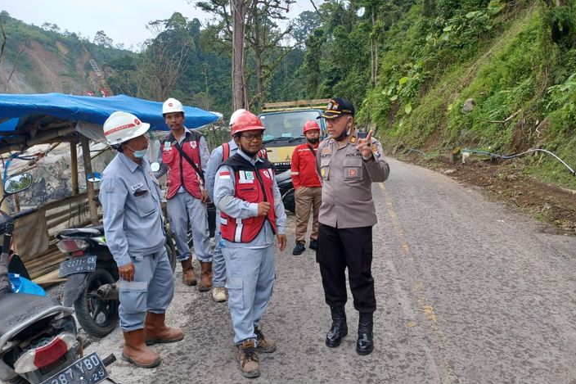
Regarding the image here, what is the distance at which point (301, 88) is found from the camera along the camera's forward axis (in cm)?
4972

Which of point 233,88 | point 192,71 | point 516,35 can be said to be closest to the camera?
point 233,88

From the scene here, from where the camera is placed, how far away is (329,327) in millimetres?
3474

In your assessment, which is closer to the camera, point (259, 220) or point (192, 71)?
point (259, 220)

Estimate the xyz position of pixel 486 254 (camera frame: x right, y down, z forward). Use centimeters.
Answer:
(258, 81, 504)

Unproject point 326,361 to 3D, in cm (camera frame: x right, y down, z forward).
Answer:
(30, 131, 300)

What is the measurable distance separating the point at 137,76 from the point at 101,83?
10.9 ft

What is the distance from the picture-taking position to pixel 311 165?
214 inches

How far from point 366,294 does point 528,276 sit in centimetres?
241

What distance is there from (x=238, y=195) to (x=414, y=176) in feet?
31.3

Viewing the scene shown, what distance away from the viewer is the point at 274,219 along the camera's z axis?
310cm

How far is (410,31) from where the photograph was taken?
81.9 ft

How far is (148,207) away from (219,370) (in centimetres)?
137

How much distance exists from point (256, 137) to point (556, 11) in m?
9.92

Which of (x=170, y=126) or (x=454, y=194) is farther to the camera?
(x=454, y=194)

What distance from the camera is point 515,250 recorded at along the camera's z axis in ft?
16.9

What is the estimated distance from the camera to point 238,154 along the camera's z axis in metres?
2.98

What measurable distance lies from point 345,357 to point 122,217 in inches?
79.5

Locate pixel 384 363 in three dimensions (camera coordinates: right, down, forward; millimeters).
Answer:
(736, 1304, 2943)

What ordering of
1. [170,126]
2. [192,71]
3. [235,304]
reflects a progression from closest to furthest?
[235,304] → [170,126] → [192,71]

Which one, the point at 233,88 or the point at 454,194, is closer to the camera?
the point at 454,194

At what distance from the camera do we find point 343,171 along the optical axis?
10.1 ft

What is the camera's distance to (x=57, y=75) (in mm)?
58893
